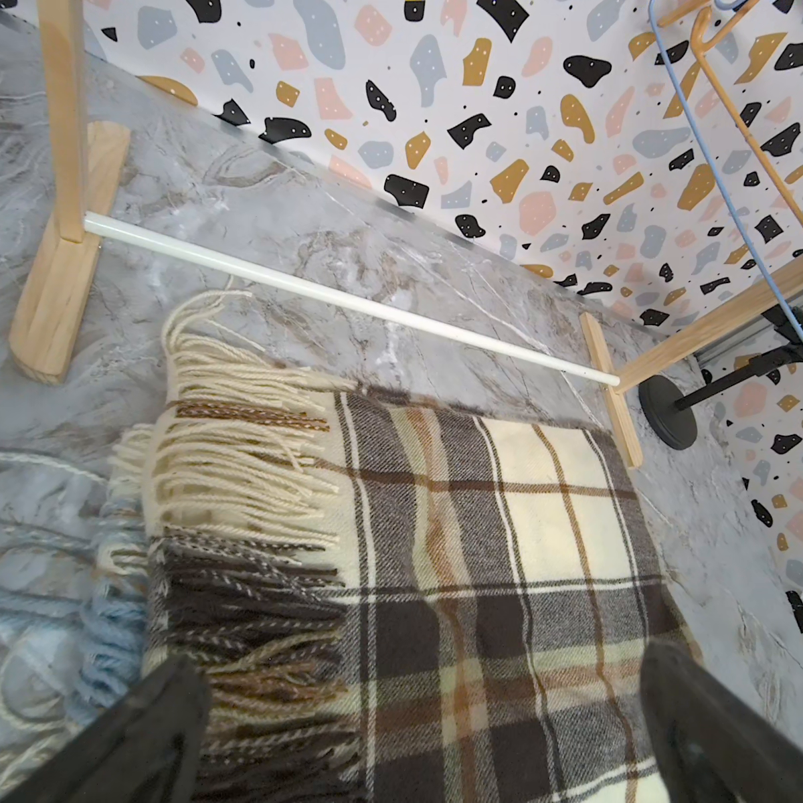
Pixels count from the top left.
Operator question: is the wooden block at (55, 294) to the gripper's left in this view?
yep
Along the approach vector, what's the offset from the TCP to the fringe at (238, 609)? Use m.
0.106 metres
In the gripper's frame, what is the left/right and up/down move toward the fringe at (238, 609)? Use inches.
left 3.8 inches, down 4.0 inches
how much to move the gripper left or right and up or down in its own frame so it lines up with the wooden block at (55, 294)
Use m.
left 0.231 metres, up 0.026 metres
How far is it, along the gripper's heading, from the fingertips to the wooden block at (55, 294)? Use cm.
22.2 centimetres
